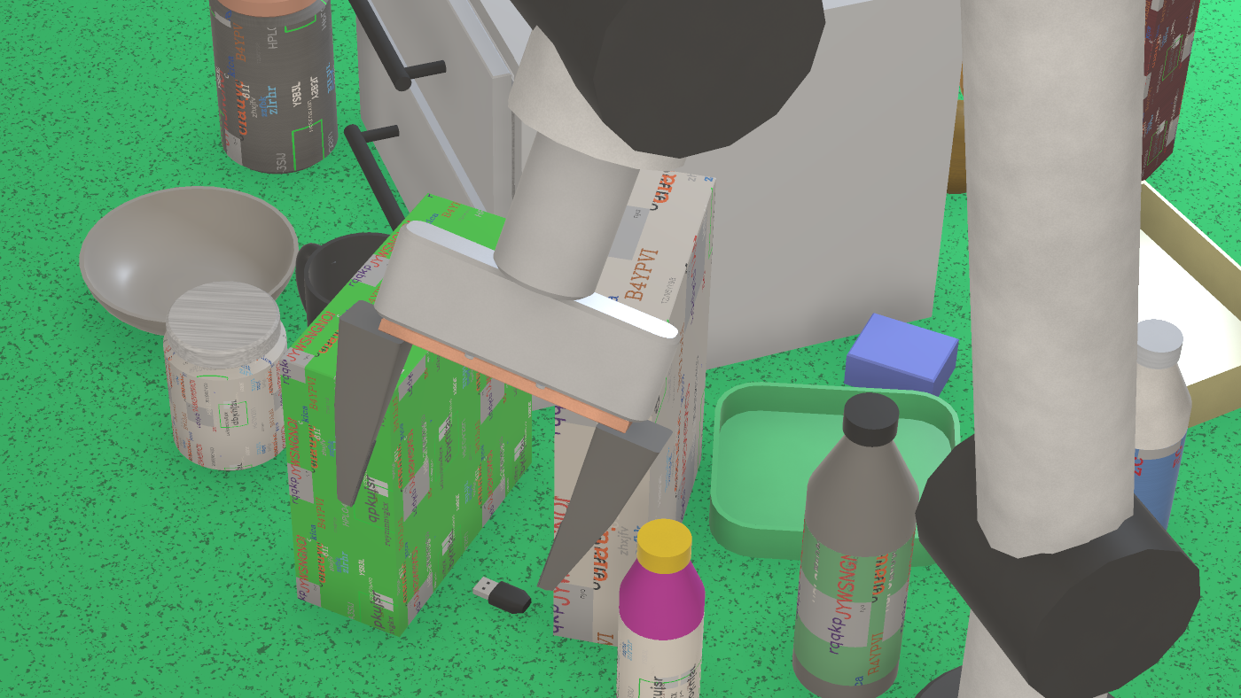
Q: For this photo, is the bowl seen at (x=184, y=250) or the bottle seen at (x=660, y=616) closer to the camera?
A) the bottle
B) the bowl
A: A
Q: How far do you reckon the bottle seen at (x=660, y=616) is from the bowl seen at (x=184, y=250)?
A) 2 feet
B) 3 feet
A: A
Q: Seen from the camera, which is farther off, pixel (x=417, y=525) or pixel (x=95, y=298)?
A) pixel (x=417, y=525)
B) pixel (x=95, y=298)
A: B
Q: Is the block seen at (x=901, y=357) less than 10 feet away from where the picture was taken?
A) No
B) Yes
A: B
